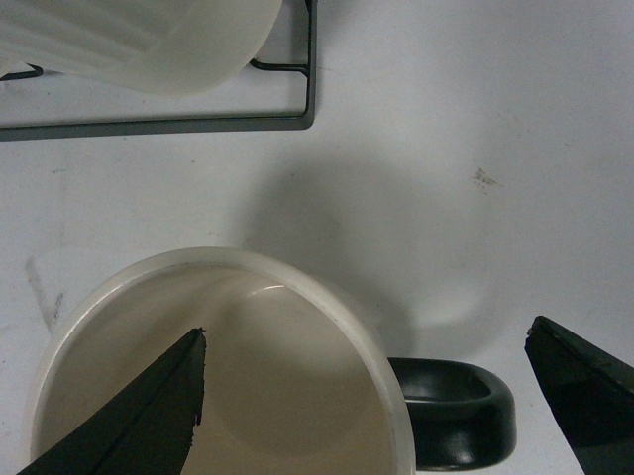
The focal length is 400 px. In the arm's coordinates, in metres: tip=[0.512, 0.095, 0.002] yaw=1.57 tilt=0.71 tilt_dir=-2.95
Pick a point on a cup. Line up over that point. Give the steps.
Cup: at (298, 395)
Going straight down, the gripper lands at: (348, 330)
Error right in the image ~ -0.026 m
Error up in the image ~ -0.030 m
Image right, in the arm's axes = (cos(yaw), sin(yaw)) = (cos(1.57), sin(1.57)) = (0.001, 1.000)
Image up, in the arm's axes = (-sin(yaw), cos(yaw)) = (-1.000, 0.001)
Move = error right * image right + error up * image up = -0.026 * (0.001, 1.000) + (-0.030) * (-1.000, 0.001) = (0.030, -0.026) m
Target = tip + move = (0.512, 0.095) + (0.030, -0.026) = (0.542, 0.069) m
Distance to move = sqrt(0.030**2 + (-0.026)**2) = 0.040 m
Already lined up (within 0.02 m)? 0.040 >= 0.02, so no
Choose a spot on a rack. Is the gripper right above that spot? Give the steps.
Rack: at (199, 125)
Going straight down, the gripper lands at: (348, 330)
Error right in the image ~ -0.077 m
Error up in the image ~ 0.092 m
Image right, in the arm's axes = (cos(yaw), sin(yaw)) = (cos(1.57), sin(1.57)) = (0.001, 1.000)
Image up, in the arm's axes = (-sin(yaw), cos(yaw)) = (-1.000, 0.001)
Move = error right * image right + error up * image up = -0.077 * (0.001, 1.000) + 0.092 * (-1.000, 0.001) = (-0.092, -0.077) m
Target = tip + move = (0.512, 0.095) + (-0.092, -0.077) = (0.420, 0.018) m
Distance to move = sqrt((-0.092)**2 + (-0.077)**2) = 0.120 m
Lined up (within 0.02 m)? 0.120 >= 0.02, so no
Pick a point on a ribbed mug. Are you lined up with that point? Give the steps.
Ribbed mug: at (139, 40)
Going straight down, the gripper lands at: (348, 330)
Error right in the image ~ -0.043 m
Error up in the image ~ 0.062 m
Image right, in the arm's axes = (cos(yaw), sin(yaw)) = (cos(1.57), sin(1.57)) = (0.001, 1.000)
Image up, in the arm's axes = (-sin(yaw), cos(yaw)) = (-1.000, 0.001)
Move = error right * image right + error up * image up = -0.043 * (0.001, 1.000) + 0.062 * (-1.000, 0.001) = (-0.062, -0.043) m
Target = tip + move = (0.512, 0.095) + (-0.062, -0.043) = (0.450, 0.052) m
Distance to move = sqrt((-0.062)**2 + (-0.043)**2) = 0.075 m
Lined up (within 0.02 m)? 0.075 >= 0.02, so no
